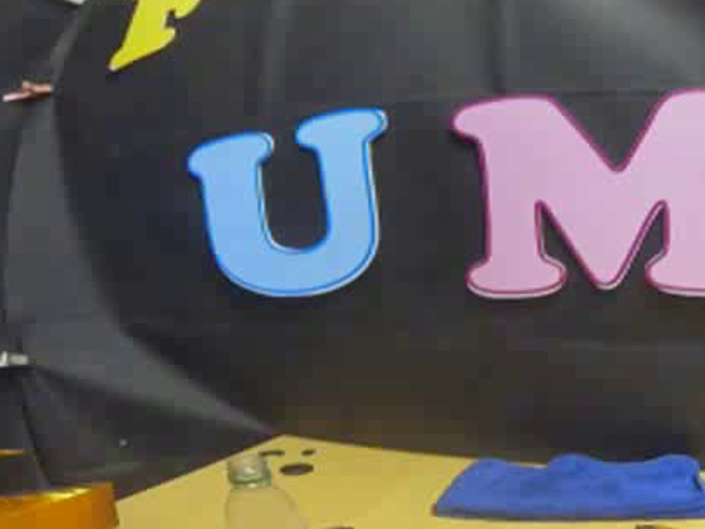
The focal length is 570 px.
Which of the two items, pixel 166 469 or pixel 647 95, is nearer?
pixel 647 95

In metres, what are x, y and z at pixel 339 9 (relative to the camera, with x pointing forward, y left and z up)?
(0.744, 0.043, 0.428)

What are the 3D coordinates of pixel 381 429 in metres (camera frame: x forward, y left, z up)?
(0.799, -0.037, -0.280)

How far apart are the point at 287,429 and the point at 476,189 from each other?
21.42 inches

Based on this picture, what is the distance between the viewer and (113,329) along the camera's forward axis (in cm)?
96.1

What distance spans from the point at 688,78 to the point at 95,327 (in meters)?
1.03

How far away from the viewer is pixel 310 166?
77.0 cm

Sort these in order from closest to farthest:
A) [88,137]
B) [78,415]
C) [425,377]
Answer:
1. [425,377]
2. [78,415]
3. [88,137]

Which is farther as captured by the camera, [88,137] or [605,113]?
[88,137]

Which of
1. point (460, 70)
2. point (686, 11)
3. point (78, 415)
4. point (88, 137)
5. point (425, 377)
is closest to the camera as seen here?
point (686, 11)

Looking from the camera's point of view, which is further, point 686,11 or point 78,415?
point 78,415

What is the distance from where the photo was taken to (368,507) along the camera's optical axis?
634mm

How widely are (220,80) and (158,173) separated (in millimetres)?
209

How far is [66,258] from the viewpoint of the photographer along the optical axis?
0.97 m

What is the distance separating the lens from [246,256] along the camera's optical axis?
0.82m

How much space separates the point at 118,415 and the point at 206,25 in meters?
0.78

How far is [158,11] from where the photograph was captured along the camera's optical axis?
91.7cm

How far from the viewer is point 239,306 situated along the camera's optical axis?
0.85m

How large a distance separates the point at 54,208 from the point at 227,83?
1.460ft

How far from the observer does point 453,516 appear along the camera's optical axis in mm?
588

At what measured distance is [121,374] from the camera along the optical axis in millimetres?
934

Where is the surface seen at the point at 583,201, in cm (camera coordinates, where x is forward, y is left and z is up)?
(60.6, -26.6, 9.0)

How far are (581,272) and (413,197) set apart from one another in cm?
24.1
